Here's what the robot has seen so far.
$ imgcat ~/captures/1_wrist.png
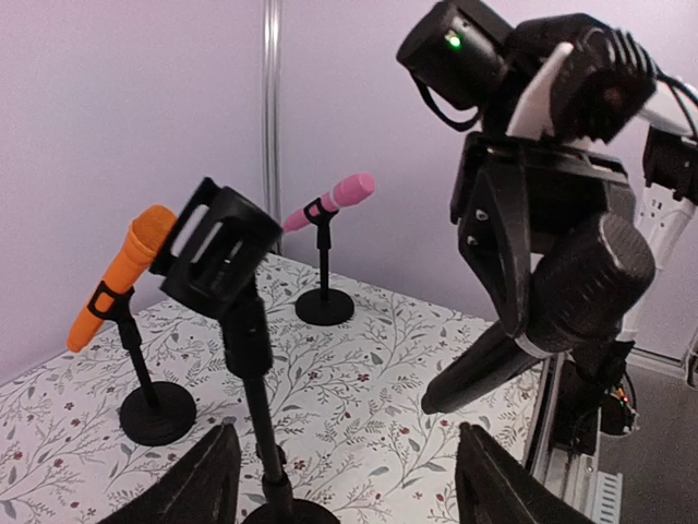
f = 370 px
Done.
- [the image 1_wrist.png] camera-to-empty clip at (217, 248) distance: 13.4 cm
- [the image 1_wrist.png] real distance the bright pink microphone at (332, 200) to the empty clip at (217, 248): 45.8 cm
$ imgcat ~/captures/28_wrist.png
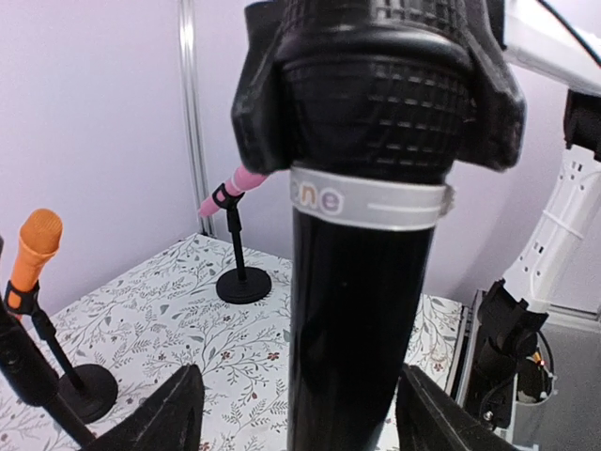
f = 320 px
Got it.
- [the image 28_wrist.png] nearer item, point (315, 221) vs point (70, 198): Point (315, 221)
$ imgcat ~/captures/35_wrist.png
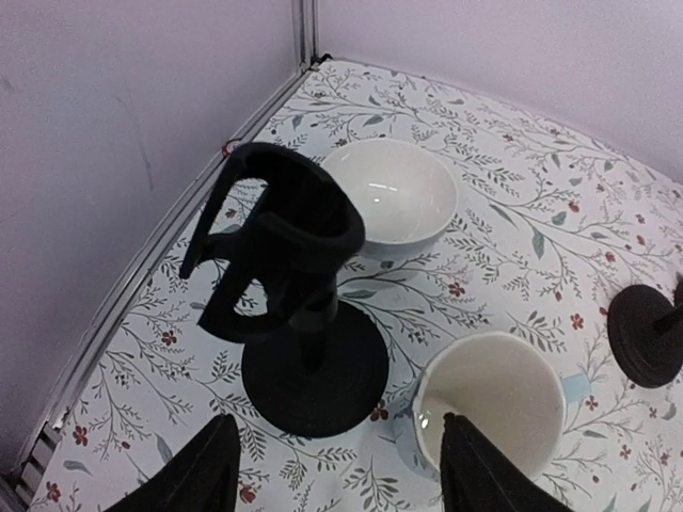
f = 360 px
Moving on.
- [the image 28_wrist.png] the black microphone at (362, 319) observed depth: 7.0 cm
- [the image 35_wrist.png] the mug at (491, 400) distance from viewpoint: 17.1 cm
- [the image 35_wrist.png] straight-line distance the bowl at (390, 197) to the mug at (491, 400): 20.3 cm
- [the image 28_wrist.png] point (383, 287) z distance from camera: 6.8 cm
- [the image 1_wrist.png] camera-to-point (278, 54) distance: 78.9 cm
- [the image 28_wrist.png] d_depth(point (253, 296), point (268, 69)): 52.3 cm
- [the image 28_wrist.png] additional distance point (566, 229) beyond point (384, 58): 21.2 cm
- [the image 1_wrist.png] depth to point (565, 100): 13.2 cm
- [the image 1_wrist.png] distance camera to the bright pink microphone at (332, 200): 58.3 cm
